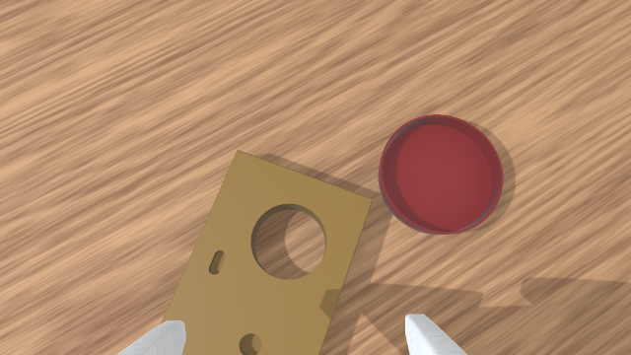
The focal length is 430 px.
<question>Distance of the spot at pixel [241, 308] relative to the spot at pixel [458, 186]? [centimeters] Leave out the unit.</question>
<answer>12.1</answer>
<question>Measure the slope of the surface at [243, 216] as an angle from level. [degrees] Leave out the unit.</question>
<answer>0</answer>
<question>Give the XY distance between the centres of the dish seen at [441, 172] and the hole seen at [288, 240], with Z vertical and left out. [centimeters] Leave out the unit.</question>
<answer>8.1</answer>
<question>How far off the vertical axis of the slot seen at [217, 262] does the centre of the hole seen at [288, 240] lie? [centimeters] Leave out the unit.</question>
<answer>3.3</answer>
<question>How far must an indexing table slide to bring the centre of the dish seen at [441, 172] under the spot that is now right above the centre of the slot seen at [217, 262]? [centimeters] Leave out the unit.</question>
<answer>11.4</answer>
